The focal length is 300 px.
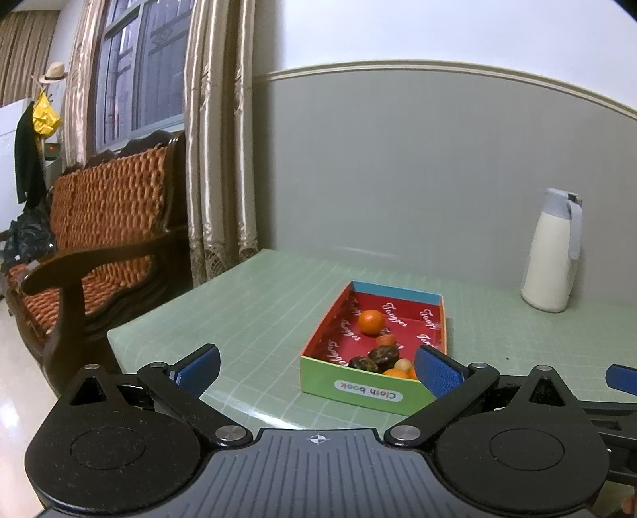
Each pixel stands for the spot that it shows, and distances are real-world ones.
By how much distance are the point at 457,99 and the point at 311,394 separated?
0.72 meters

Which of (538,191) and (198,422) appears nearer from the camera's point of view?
(198,422)

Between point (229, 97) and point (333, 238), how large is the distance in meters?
0.53

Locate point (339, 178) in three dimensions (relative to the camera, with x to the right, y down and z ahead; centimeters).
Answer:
(5.7, -26.6, 78.6)

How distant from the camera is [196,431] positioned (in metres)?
0.06

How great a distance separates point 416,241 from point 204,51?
829mm

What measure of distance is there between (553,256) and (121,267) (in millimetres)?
1350

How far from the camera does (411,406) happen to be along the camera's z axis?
303mm

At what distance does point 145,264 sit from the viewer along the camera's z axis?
2.922 ft

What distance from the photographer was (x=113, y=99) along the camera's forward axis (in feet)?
4.55

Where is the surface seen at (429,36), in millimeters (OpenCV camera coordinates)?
(290, -629, 555)

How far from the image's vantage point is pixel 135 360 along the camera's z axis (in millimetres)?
396

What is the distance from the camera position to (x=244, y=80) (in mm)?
705

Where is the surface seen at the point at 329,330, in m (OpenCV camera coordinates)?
(0.015, 0.083, 0.441)

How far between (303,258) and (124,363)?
531mm

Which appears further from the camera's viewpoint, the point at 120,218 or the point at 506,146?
the point at 120,218

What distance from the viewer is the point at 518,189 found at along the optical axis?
1.937 feet

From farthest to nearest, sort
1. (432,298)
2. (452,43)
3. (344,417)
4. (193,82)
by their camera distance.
(193,82) → (452,43) → (432,298) → (344,417)

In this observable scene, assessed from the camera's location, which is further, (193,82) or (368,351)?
(193,82)

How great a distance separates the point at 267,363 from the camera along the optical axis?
0.40 meters

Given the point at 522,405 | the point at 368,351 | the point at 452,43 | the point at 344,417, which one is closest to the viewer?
the point at 522,405

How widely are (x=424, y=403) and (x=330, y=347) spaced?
0.589 feet

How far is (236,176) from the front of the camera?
82.1cm
